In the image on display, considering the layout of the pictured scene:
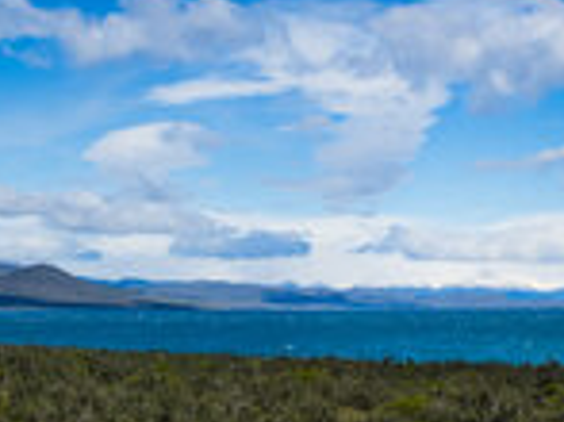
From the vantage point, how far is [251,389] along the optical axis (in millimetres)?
30794

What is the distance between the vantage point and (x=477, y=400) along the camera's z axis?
27915 millimetres

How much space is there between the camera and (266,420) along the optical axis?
24198 mm

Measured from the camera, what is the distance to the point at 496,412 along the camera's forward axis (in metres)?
25.4

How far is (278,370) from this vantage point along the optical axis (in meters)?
39.9

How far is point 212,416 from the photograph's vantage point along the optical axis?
2456 cm

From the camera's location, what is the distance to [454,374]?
1567 inches
